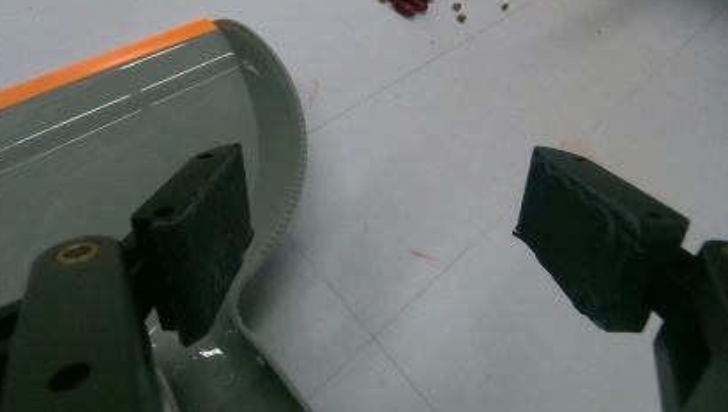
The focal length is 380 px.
point (x=523, y=50) camera distance:
24 centimeters.
point (x=543, y=342) camera range:
16 centimeters.
point (x=265, y=218) distance from viewpoint:
16 centimeters.
point (x=476, y=57) depth:
23 centimeters.
depth at point (x=52, y=83):
18 centimeters.
